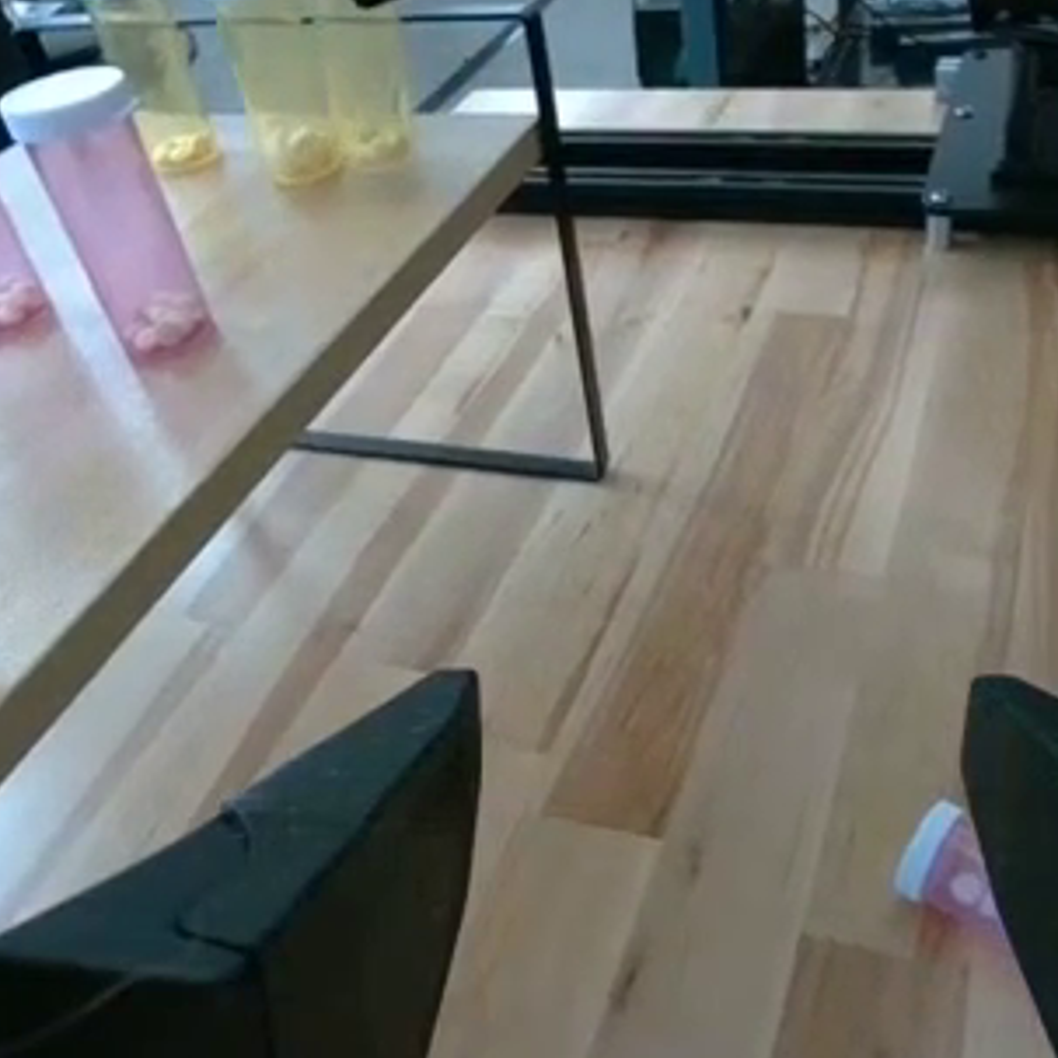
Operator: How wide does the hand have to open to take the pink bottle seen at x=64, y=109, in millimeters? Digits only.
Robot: 21
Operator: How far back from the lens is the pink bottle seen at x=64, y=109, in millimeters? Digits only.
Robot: 233
